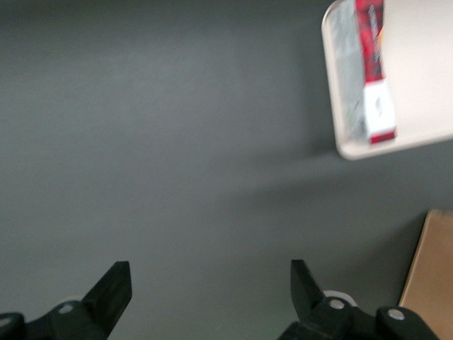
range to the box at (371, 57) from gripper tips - 37.1 cm.
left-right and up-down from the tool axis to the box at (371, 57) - 21.3 cm right, 17.5 cm up.
